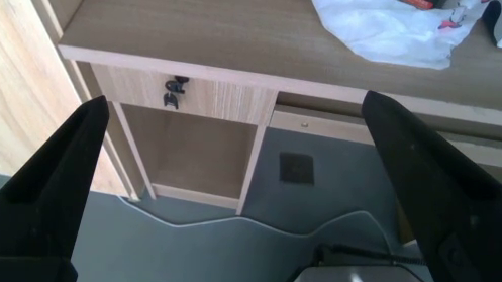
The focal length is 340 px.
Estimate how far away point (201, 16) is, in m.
0.504
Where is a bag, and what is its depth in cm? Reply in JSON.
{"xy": [397, 33], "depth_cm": 41.2}
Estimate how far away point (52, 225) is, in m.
0.089
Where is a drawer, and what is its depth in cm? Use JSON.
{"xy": [215, 99], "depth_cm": 53.5}
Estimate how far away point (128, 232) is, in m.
1.033
